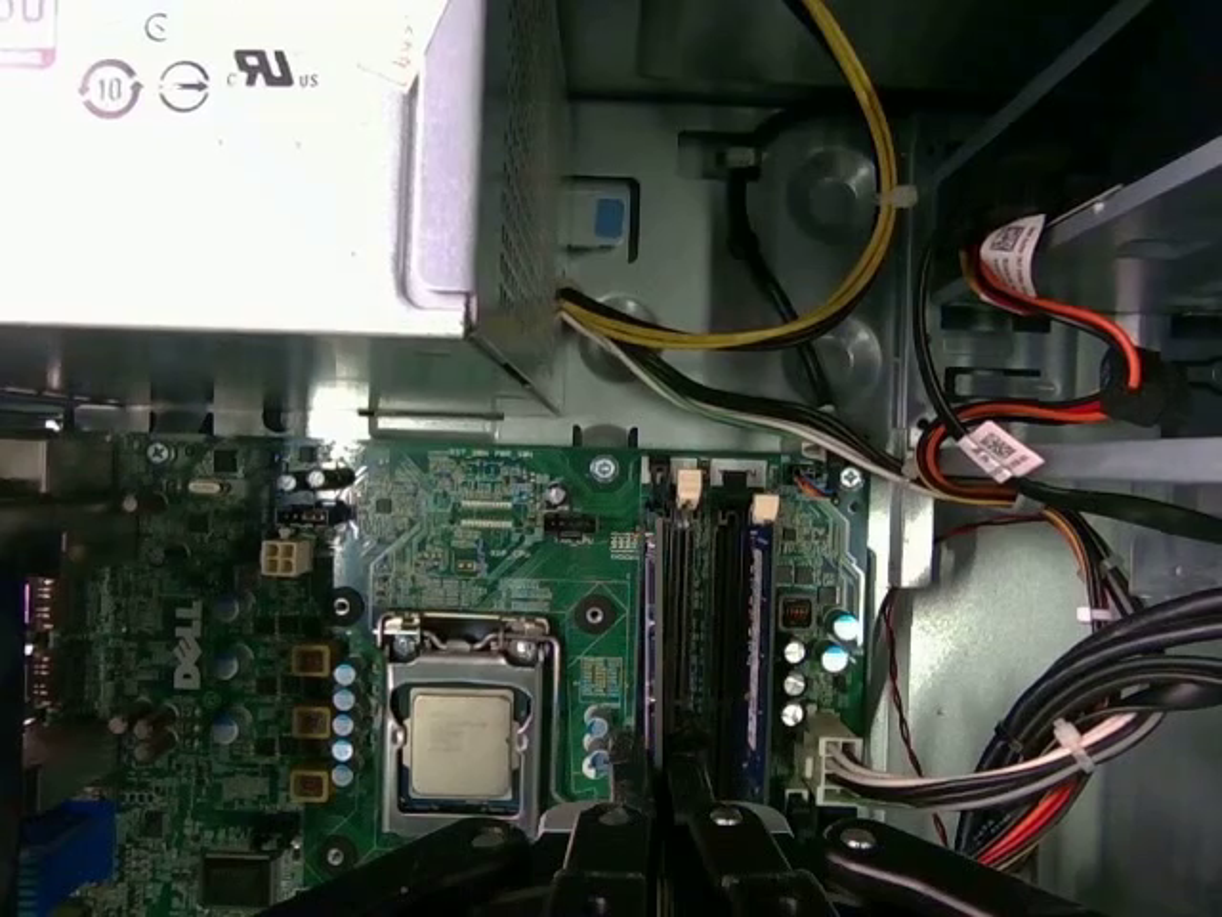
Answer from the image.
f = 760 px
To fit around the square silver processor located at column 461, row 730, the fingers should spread 30 mm.
